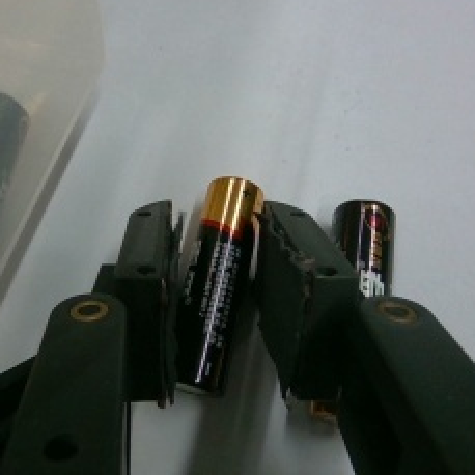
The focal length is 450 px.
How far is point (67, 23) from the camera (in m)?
0.153
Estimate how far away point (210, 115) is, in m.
0.134
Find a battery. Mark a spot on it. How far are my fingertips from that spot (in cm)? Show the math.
Where the fingertips would meet: pixel (212, 256), depth ≈ 11.4 cm
Battery: pixel (216, 289), depth ≈ 8.8 cm
Ahead = object depth − fingertip depth = 8.8 − 11.4 = -2.6 cm
Right of the fingertips ≈ -0.1 cm
Down from the fingertips ≈ 0.5 cm
Distance = √(ahead² + right² + down²) = √((-2.6)² + (-0.1)² + 0.5²) = 2.6 cm
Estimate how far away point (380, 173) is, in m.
0.123
